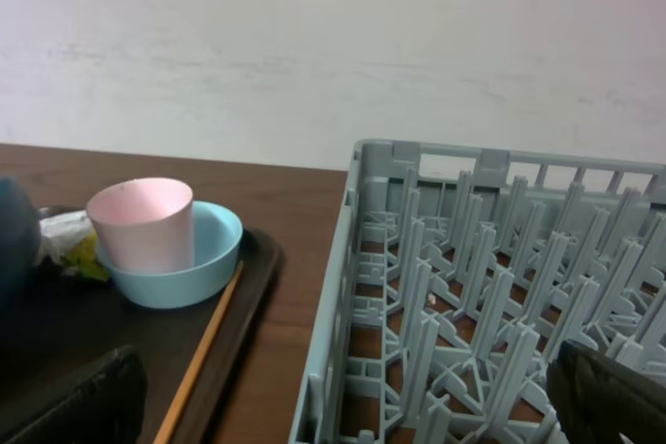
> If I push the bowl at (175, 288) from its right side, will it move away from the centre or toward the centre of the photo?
away from the centre
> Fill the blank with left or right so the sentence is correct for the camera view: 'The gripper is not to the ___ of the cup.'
left
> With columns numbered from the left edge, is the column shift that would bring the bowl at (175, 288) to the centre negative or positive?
positive
